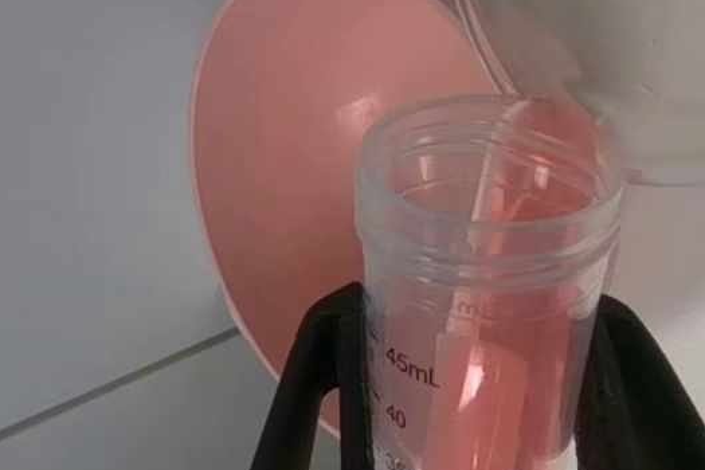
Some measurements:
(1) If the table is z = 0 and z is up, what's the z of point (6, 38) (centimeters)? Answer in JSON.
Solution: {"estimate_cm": 11.2}
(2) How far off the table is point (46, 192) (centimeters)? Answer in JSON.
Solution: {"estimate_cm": 10.2}
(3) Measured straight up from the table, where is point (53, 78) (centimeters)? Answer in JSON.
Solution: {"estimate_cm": 9.6}
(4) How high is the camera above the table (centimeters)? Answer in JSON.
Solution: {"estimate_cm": 23.4}
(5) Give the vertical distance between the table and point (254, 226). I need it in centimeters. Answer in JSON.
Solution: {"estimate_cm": 6.6}
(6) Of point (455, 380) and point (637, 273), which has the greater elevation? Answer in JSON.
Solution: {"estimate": "point (455, 380)"}
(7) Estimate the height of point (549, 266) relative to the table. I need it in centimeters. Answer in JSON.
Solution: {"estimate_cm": 15.6}
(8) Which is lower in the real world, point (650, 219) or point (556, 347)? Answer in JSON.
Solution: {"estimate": "point (650, 219)"}
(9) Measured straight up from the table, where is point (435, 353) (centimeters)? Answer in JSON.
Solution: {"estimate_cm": 16.4}
